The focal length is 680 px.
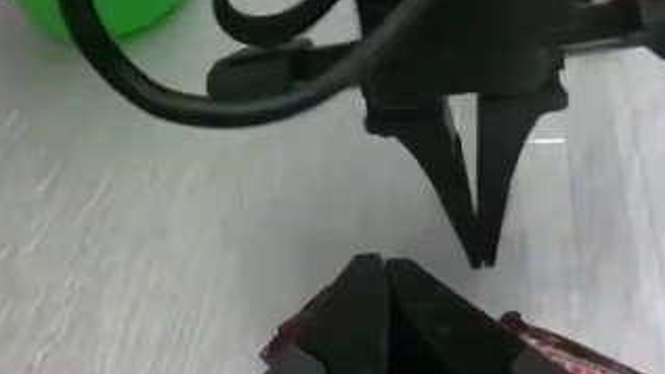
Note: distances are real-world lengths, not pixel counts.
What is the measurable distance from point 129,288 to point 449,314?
0.868 ft

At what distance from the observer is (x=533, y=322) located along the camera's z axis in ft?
0.928

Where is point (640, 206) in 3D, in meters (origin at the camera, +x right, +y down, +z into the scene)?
(0.137, 0.009, 0.306)

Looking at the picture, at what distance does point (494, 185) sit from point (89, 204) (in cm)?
21.4

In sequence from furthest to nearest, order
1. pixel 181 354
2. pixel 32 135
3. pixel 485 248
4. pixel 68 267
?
pixel 32 135 > pixel 68 267 > pixel 181 354 > pixel 485 248

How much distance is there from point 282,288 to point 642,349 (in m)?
0.151

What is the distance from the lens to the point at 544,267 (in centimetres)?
29.6

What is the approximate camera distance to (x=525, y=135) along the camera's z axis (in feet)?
0.791

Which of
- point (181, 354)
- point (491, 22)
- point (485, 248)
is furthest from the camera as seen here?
point (181, 354)

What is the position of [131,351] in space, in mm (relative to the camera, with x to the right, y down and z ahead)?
(-90, 73, 303)

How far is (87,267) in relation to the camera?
1.092ft

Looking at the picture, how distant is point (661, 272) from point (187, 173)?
23.0cm

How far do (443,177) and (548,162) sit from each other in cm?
9.6

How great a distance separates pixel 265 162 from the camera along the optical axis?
0.357 metres

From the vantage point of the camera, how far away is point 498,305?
0.290m

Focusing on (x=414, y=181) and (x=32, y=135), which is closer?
(x=414, y=181)

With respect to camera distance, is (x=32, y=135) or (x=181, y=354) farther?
(x=32, y=135)

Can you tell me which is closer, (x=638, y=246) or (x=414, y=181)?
(x=638, y=246)

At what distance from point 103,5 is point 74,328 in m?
0.194

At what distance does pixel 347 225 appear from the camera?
0.326 metres

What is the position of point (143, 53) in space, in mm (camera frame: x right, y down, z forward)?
(-119, -84, 424)

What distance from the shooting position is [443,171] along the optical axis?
0.255 meters

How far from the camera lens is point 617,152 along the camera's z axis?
32.6 cm
